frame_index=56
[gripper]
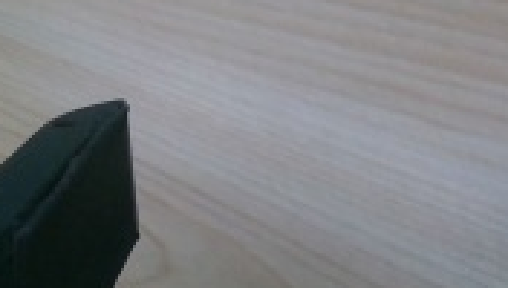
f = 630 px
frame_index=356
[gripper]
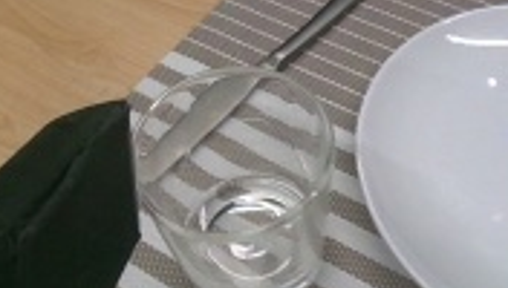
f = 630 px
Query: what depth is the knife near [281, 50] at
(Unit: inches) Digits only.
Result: 13.8
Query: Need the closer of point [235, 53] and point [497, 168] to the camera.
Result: point [497, 168]
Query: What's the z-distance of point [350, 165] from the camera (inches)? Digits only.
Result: 12.3
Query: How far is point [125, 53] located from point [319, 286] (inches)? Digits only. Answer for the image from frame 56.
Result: 3.2
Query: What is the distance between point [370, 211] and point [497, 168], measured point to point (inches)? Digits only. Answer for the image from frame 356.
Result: 2.9
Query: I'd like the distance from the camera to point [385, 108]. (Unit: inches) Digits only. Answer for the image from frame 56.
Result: 6.1
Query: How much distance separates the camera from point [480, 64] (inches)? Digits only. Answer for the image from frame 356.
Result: 13.1
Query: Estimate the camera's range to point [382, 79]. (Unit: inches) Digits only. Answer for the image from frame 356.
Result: 12.5
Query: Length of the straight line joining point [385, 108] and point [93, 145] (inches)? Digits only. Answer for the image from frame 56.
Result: 3.5
